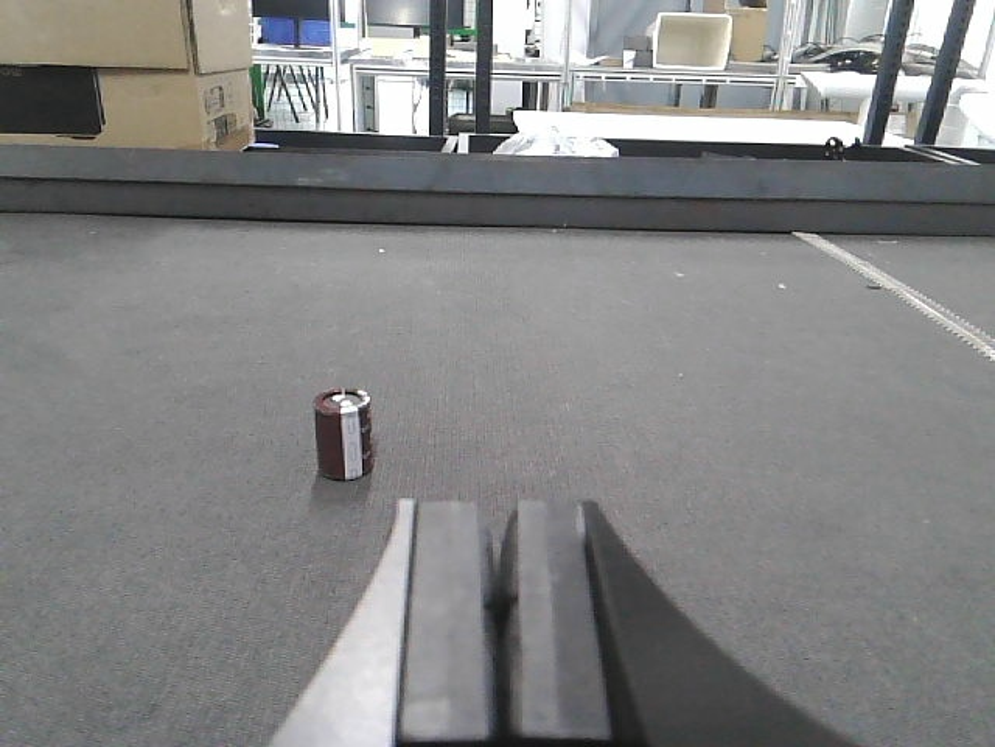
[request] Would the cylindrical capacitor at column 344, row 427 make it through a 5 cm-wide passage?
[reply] Yes.
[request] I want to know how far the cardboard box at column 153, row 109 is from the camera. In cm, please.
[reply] Around 91.5 cm.
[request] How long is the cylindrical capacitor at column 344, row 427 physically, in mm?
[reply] Around 50 mm.
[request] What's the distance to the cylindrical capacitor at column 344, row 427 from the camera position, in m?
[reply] Around 0.410 m.
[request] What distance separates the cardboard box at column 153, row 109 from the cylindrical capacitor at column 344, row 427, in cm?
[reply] Around 68.4 cm.
